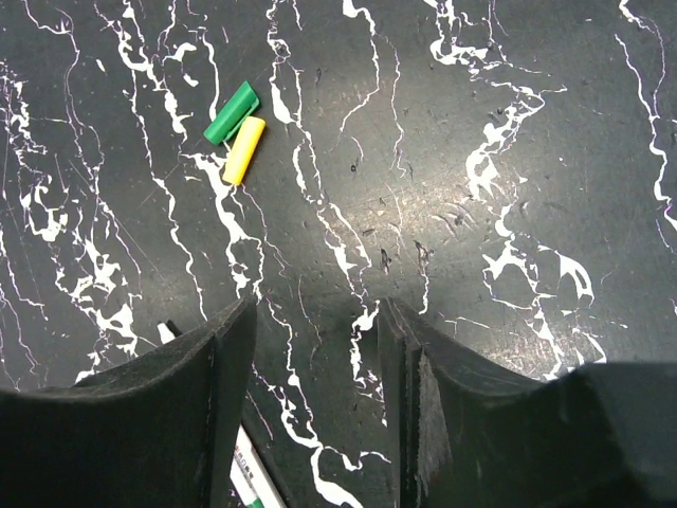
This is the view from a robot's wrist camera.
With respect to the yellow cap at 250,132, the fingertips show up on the right side of the frame.
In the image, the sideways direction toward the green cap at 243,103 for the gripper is left.
